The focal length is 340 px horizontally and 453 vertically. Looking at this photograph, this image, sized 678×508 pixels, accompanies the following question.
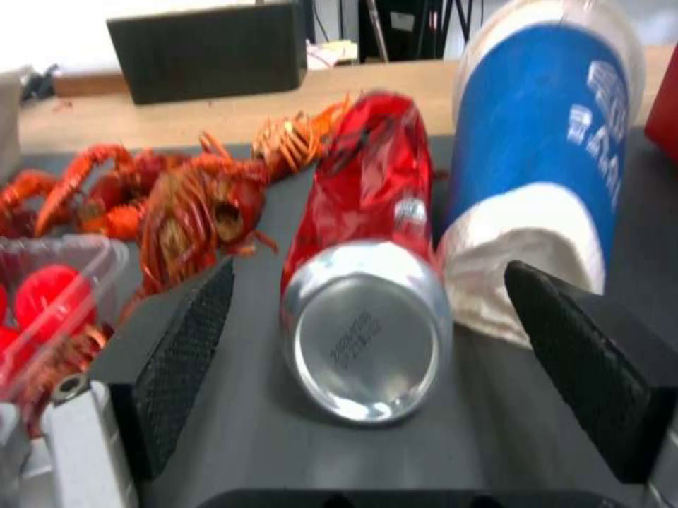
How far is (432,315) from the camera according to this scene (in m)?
0.105

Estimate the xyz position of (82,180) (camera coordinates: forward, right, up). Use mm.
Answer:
(219, -167, 36)

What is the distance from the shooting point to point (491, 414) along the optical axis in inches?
4.89

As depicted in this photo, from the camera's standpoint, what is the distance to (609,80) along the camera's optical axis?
146mm

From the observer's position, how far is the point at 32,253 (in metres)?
0.169

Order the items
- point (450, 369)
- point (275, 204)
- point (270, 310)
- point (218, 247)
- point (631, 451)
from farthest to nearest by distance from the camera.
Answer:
1. point (275, 204)
2. point (218, 247)
3. point (270, 310)
4. point (450, 369)
5. point (631, 451)

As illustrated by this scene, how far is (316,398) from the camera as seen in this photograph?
122 mm

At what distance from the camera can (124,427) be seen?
0.073 m

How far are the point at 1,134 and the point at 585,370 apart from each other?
40.9 cm

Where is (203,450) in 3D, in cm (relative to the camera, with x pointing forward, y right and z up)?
(12.4, -5.0, -5.4)

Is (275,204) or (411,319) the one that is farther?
(275,204)

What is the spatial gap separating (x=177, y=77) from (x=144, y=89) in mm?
50

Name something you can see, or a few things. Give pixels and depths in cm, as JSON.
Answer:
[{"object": "blue cup", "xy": [544, 140], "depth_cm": 13.1}, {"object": "crumpled white wad", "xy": [526, 246], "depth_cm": 12.2}]

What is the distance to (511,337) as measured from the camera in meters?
0.143

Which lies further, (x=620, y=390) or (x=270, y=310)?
(x=270, y=310)

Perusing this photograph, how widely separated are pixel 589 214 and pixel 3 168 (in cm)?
41.8

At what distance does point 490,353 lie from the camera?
0.464ft
